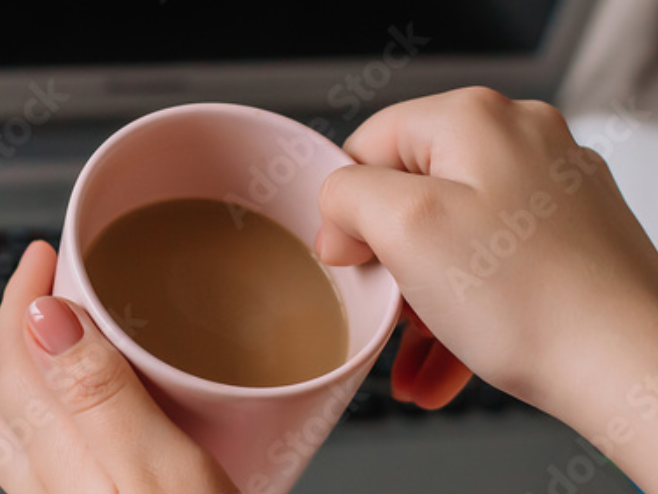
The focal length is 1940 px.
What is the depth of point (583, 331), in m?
0.470
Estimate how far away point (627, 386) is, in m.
0.464
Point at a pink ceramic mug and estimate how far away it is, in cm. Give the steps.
Position in the image: (279, 195)
Opposite edges: (174, 107), (296, 479)
Size in the image = sqrt((296 - 174)^2 + (479 - 107)^2) = 391 px
Actual size ≈ 9.4 cm
Depth = focal length * actual size / size in the image = 1940 * 9.4 / 391 = 46.6 cm
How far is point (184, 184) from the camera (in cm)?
48.6
